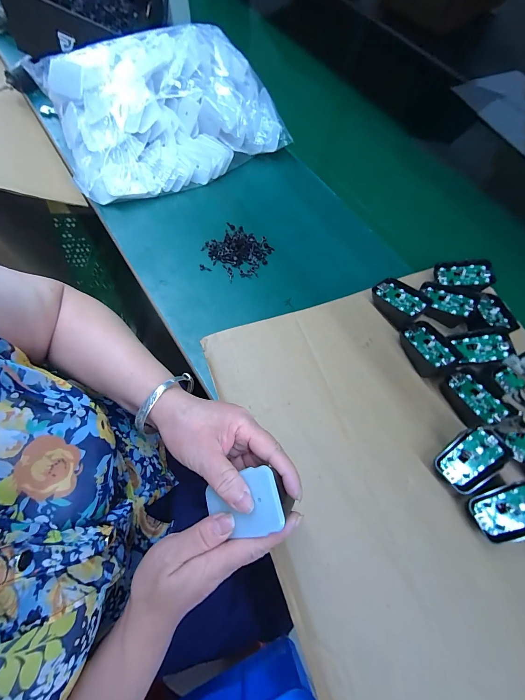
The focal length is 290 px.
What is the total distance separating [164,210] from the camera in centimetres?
46.1

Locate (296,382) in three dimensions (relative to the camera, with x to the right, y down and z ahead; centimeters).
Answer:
(4.2, 3.9, 35.1)

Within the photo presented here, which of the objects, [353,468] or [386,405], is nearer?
[353,468]

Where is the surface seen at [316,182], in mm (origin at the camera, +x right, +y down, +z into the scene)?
(93, -289, 493)

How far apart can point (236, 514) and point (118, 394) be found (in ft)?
0.496

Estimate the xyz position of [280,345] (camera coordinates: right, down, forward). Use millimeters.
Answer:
(24, -7, 367)

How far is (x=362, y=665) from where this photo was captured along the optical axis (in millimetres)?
254

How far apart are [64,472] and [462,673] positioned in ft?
1.256

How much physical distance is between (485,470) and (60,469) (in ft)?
1.280

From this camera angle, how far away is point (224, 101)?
44.1cm

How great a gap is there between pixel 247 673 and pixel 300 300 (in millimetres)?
542

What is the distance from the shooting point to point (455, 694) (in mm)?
251

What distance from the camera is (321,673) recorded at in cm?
25.2

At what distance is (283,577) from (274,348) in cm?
23.8

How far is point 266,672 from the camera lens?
1.322 ft

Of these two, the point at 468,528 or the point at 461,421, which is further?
the point at 461,421

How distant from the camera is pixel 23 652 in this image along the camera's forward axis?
16.8 centimetres

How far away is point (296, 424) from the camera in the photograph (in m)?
0.331

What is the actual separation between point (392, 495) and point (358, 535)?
55 millimetres

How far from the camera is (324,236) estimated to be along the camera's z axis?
0.452 m

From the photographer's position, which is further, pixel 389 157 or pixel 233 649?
pixel 389 157

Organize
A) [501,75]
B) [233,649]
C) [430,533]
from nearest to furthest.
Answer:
[430,533]
[233,649]
[501,75]

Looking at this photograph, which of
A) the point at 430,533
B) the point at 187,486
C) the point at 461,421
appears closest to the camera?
the point at 430,533
